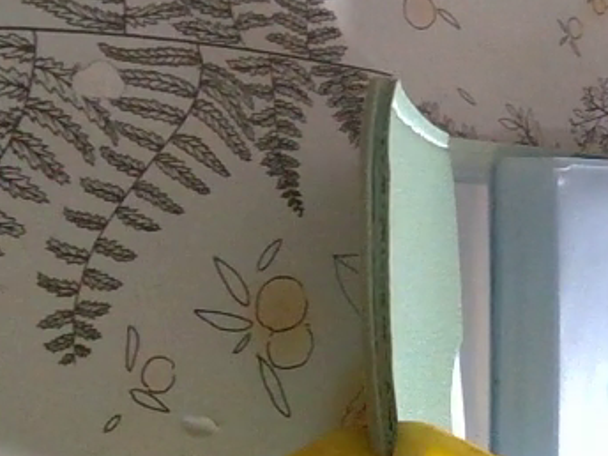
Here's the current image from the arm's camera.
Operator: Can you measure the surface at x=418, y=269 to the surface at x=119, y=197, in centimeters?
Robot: Around 5.0 centimetres, point to point.
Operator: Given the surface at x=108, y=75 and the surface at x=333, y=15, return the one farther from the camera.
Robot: the surface at x=333, y=15
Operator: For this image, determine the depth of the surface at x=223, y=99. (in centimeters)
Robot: It's roughly 11.9 centimetres from the lens.
